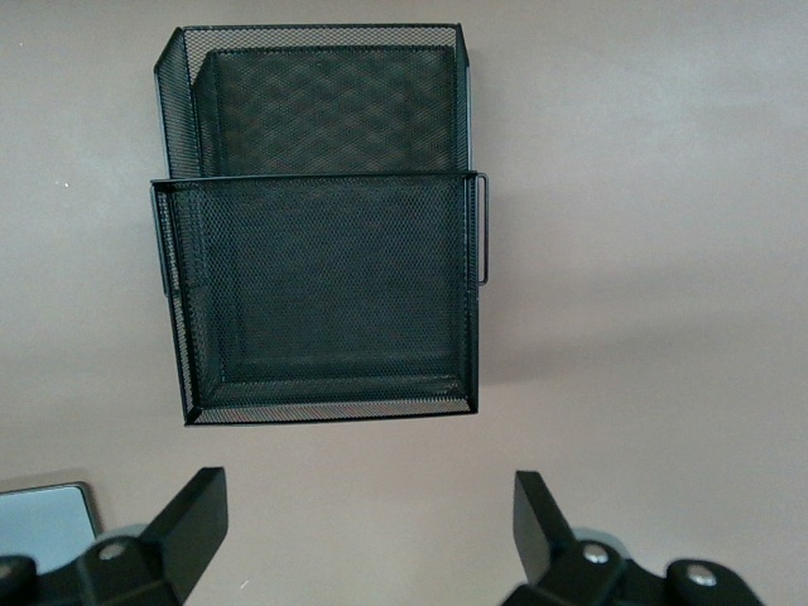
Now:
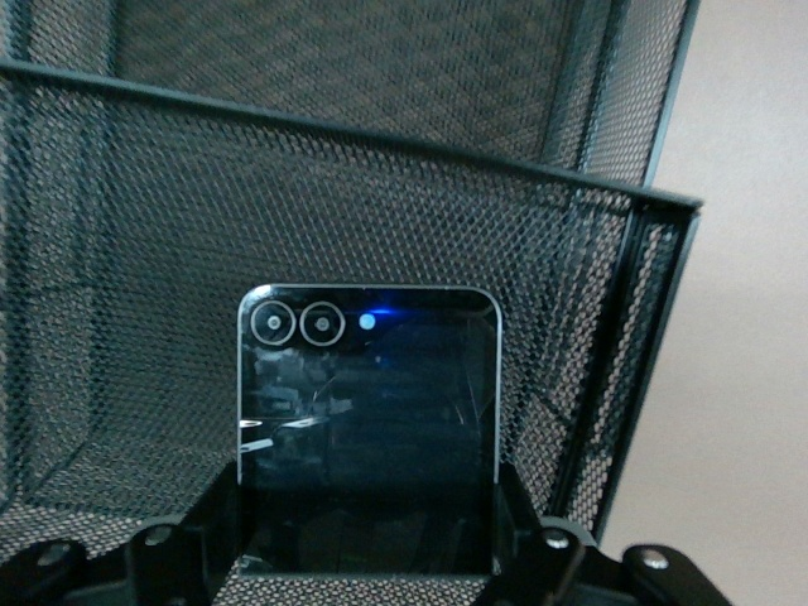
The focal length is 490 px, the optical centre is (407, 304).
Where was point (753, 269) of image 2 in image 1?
[585, 192]
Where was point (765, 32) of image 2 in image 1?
[553, 67]
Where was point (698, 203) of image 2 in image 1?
[474, 171]
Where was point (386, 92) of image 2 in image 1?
[362, 143]
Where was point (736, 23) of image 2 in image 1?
[536, 66]
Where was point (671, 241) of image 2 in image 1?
[475, 186]
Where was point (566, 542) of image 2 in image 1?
on the gripper
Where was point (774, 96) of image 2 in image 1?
[568, 98]
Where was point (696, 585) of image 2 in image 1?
on the gripper
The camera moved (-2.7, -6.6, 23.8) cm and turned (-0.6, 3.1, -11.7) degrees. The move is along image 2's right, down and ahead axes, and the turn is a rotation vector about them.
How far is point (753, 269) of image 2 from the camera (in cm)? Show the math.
In image 1: (585, 192)
Lens distortion: small
Corrected for the turn = (585, 192) rotated by (0.6, -3.1, 11.7) degrees = (575, 224)
Disparity in x = 575 − 753 = -178 px
Pixels from centre = 575 − 407 = 168 px
Depth = (focal length × move right − pixels from centre × move ahead) / disparity = (490 × (-2.7) − 168 × 23.8) / (-178) = (-1323 − 3998.4) / (-178) = -5321.4 / (-178) = 29.9 cm
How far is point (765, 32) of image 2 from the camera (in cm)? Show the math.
In image 1: (553, 67)
Lens distortion: small
Corrected for the turn = (553, 67) rotated by (0.6, -3.1, 11.7) degrees = (570, 96)
Disparity in x = 570 − 765 = -195 px
Pixels from centre = 570 − 407 = 163 px
Depth = (focal length × move right − pixels from centre × move ahead) / disparity = (490 × (-2.7) − 163 × 23.8) / (-195) = (-1323 − 3879.4) / (-195) = -5202.4 / (-195) = 26.7 cm
